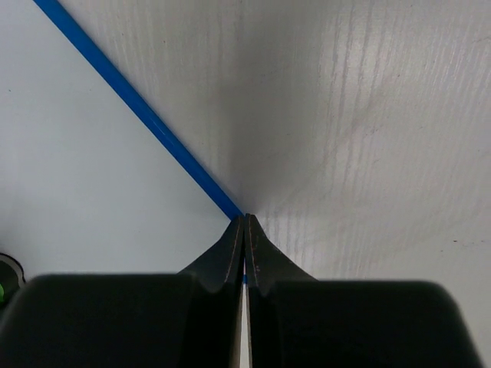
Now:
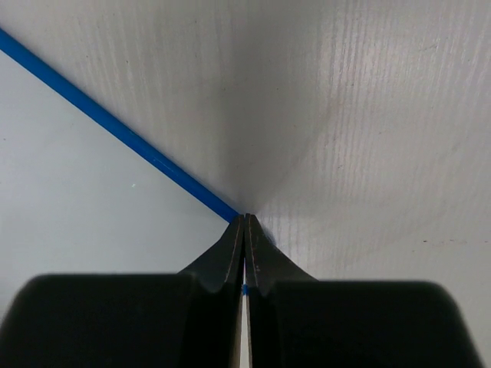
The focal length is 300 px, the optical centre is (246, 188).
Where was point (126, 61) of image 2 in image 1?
[164, 41]
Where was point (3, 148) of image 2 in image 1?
[25, 128]
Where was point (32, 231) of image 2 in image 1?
[48, 216]
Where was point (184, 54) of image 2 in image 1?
[225, 36]
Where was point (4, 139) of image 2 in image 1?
[27, 119]
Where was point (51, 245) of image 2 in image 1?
[67, 232]
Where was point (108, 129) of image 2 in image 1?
[138, 113]
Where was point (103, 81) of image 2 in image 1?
[137, 61]
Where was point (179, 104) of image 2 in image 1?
[215, 89]
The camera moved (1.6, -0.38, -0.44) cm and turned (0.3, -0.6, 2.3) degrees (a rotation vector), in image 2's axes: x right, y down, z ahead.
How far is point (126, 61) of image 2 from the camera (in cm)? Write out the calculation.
In image 1: (164, 41)
Lens distortion: small
With the camera's turn undone = (164, 41) rotated by (-0.3, 0.6, -2.3) degrees = (162, 47)
Shift in x = 162 - 126 = 36 px
Pixels from centre = 162 - 246 = -84 px
Depth = (focal length * move right - pixels from centre * move ahead) / shift = (300 * 1.6 - (-84) * (-0.44)) / 36 = (480 - 36.96) / 36 = 443.04 / 36 = 12.3 cm
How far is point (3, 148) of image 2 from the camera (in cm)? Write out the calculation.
In image 1: (25, 128)
Lens distortion: small
With the camera's turn undone = (25, 128) rotated by (-0.3, 0.6, -2.3) degrees = (28, 139)
Shift in x = 28 - 3 = 25 px
Pixels from centre = 28 - 246 = -218 px
Depth = (focal length * move right - pixels from centre * move ahead) / shift = (300 * 1.6 - (-218) * (-0.44)) / 25 = (480 - 95.92) / 25 = 384.08 / 25 = 15.4 cm
